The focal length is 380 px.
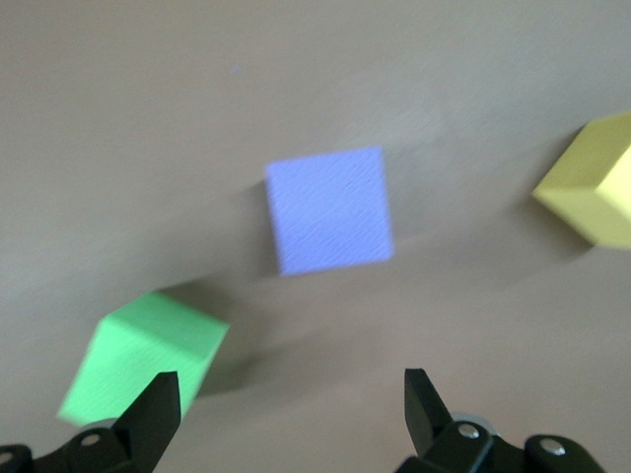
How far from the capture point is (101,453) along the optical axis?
0.10m

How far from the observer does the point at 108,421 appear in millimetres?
203

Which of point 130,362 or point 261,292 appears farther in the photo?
point 261,292

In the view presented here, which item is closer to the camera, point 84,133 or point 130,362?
point 130,362

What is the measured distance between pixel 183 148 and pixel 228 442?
0.21m

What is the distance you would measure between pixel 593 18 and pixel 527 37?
0.04 meters

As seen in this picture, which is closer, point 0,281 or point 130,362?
point 130,362

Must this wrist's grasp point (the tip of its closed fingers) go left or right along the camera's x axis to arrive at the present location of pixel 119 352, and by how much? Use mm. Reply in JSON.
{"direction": "left", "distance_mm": 96}

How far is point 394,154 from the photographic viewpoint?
26.0cm

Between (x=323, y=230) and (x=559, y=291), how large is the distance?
0.19 m

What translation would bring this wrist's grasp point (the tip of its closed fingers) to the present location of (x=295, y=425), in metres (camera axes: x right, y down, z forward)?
(-0.005, 0.075, 0.110)

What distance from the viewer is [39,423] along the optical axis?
0.880 feet

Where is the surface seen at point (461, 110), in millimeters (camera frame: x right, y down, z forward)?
(98, -87, 259)

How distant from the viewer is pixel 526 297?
10.66 inches

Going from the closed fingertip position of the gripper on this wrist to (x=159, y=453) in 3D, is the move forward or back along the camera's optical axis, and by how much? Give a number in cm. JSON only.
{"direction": "back", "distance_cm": 3.5}

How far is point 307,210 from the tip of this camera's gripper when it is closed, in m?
0.09

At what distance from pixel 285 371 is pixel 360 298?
7.5 centimetres

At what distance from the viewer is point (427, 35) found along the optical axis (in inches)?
10.01

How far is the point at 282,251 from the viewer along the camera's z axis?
20.6cm

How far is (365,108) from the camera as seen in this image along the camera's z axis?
0.26 metres

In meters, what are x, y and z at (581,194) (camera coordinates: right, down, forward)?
(0.156, -0.026, 0.224)

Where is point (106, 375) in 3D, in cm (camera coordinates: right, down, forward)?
(-11.4, 7.5, 20.5)

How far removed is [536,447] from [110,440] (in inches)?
4.39

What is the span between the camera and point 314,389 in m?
0.27

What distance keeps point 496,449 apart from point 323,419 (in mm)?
194
